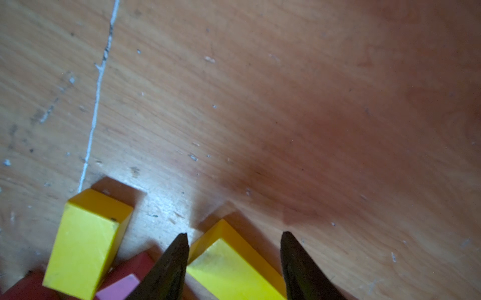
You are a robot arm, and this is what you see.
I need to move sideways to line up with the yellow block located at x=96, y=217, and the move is 7.4 cm left.
